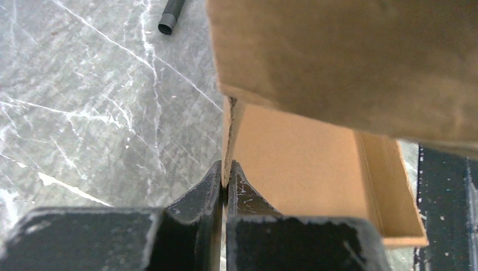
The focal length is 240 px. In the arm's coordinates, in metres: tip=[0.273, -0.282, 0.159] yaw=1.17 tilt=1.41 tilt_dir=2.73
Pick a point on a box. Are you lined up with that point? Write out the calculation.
Box: pixel (324, 169)
Spot straight below the gripper: (223, 217)
Offset right in the image ≈ 0.119 m
Offset up in the image ≈ 0.055 m
Image right, in the arm's axes = (cos(yaw), sin(yaw)) = (cos(1.17), sin(1.17)) = (0.390, 0.921)
Image up, in the arm's axes = (-sin(yaw), cos(yaw)) = (-0.921, 0.390)
Move = offset right × image right + offset up × image up = 0.119 × (0.390, 0.921) + 0.055 × (-0.921, 0.390) = (-0.004, 0.131) m
Target = tip + move = (0.273, -0.282) + (-0.004, 0.131) = (0.269, -0.151) m
Distance to move = √((-0.004)² + 0.131²) = 0.131 m
Lined up (within 0.02 m)? 0.131 ≥ 0.02, so no
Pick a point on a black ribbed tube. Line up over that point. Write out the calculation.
Black ribbed tube: pixel (171, 12)
Spot straight below the gripper: (223, 217)
Offset right in the image ≈ -0.098 m
Offset up in the image ≈ 0.315 m
Image right, in the arm's axes = (cos(yaw), sin(yaw)) = (cos(1.17), sin(1.17)) = (0.390, 0.921)
Image up, in the arm's axes = (-sin(yaw), cos(yaw)) = (-0.921, 0.390)
Move = offset right × image right + offset up × image up = -0.098 × (0.390, 0.921) + 0.315 × (-0.921, 0.390) = (-0.328, 0.033) m
Target = tip + move = (0.273, -0.282) + (-0.328, 0.033) = (-0.055, -0.249) m
Distance to move = √((-0.328)² + 0.033²) = 0.330 m
Lined up before the move (within 0.02 m)? 0.330 ≥ 0.02, so no
